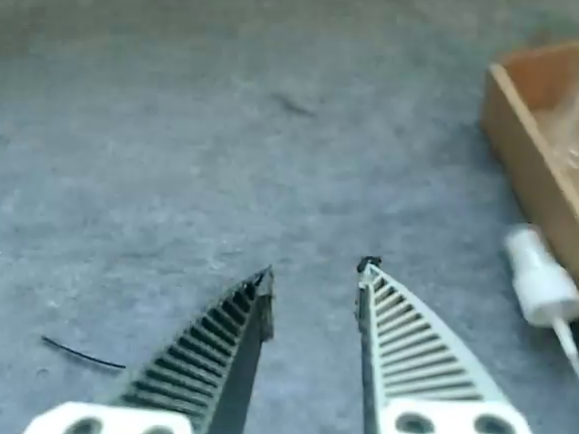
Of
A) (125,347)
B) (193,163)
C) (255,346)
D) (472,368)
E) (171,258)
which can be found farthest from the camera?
(193,163)

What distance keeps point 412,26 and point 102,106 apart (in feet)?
0.716

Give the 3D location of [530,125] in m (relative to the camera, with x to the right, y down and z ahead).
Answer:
(0.107, -0.041, 0.204)

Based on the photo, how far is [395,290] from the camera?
0.388 feet

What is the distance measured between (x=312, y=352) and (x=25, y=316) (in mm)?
155

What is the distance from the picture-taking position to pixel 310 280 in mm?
227

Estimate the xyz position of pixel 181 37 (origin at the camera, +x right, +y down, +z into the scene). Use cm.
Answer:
(-8.0, -13.3, 33.7)

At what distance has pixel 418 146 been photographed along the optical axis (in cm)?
25.7

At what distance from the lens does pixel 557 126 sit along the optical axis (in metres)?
0.245

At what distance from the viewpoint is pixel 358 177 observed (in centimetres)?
25.3

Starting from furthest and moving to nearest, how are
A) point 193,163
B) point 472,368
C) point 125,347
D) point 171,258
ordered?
point 193,163 > point 171,258 > point 125,347 > point 472,368

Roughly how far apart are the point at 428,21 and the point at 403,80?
2.22 inches

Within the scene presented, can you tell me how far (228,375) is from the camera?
95 millimetres

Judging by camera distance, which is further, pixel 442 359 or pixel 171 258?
pixel 171 258

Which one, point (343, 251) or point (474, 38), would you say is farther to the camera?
point (474, 38)

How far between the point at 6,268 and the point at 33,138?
9.7 centimetres

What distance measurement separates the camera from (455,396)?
0.273 feet

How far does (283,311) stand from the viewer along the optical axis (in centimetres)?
22.1

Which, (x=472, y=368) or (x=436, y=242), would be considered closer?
(x=472, y=368)

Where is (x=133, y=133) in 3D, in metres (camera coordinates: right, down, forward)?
(-0.102, -0.055, 0.297)

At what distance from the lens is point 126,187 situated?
275mm

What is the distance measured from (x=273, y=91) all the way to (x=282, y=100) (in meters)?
0.011

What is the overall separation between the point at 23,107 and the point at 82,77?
4.7 centimetres
